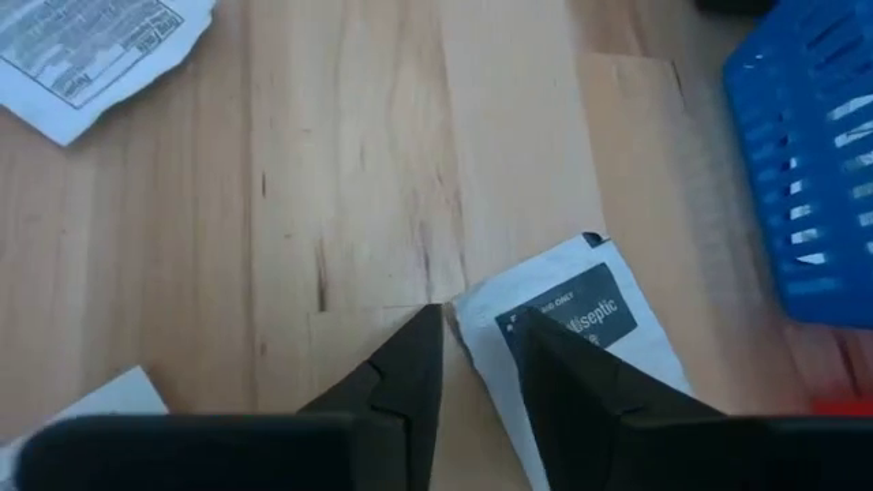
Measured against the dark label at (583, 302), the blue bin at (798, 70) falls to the right in the image.
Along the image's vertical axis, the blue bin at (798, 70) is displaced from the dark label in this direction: up.
